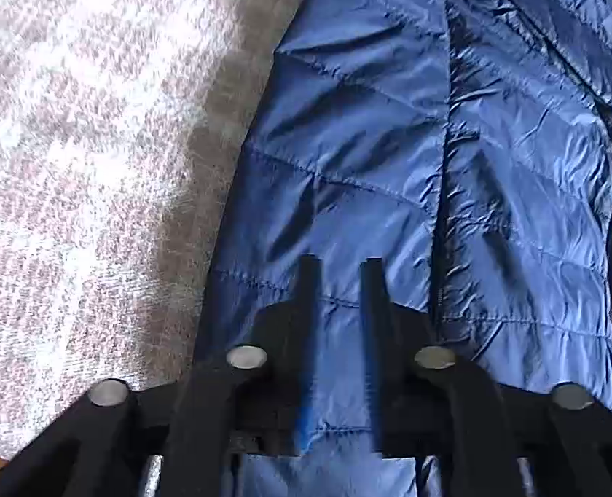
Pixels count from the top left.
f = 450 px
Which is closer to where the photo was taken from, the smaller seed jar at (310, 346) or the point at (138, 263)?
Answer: Not found.
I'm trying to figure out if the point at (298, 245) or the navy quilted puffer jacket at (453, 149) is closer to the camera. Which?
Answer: The point at (298, 245).
